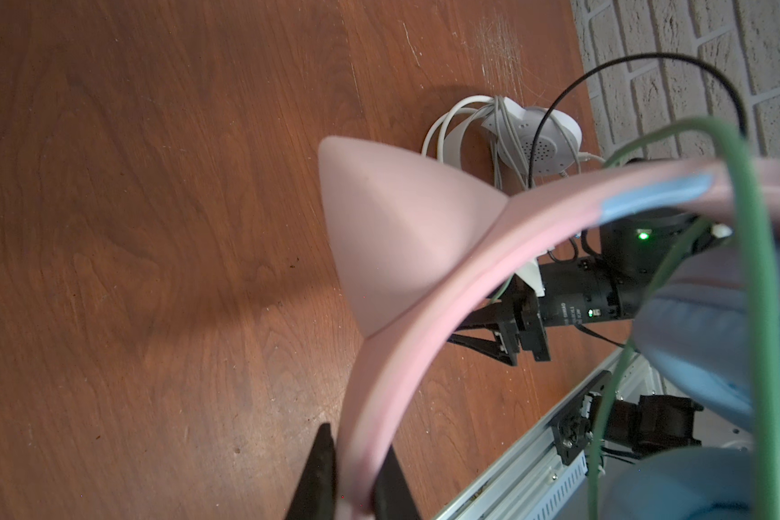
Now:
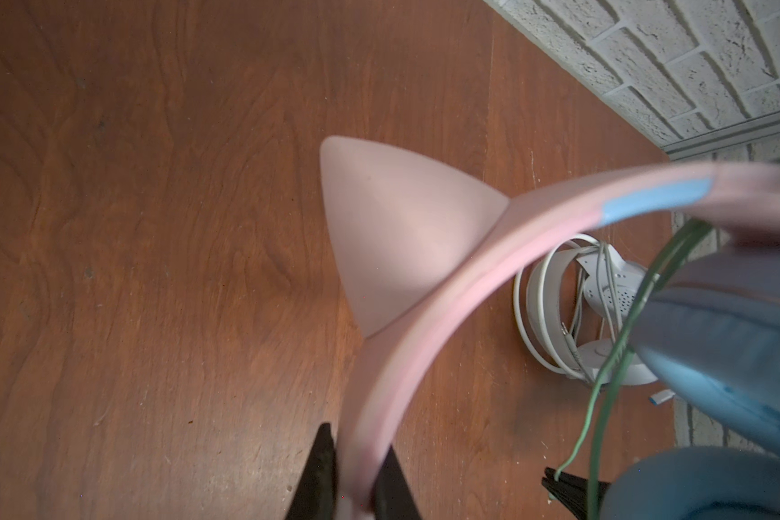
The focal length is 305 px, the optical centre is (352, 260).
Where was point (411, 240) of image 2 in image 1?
moved
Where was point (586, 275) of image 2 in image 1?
[497, 138]
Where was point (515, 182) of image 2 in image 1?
[393, 65]
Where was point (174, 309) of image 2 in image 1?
[23, 340]
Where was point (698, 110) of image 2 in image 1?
out of view
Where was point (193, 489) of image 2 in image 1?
[129, 493]
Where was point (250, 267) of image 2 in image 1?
[99, 264]
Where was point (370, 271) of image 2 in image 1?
moved
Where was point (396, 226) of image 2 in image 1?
moved
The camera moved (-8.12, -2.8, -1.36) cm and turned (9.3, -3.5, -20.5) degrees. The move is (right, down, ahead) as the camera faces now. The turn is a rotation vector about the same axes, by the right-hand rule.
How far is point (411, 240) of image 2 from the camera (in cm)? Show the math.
Same point in image 1: it moved, so can't triangulate
Estimated depth ~ 6.6 cm
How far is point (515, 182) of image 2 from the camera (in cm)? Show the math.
Same point in image 1: (393, 65)
Lens distortion: small, but non-square pixels can throw off triangulation
Estimated depth ~ 41.2 cm
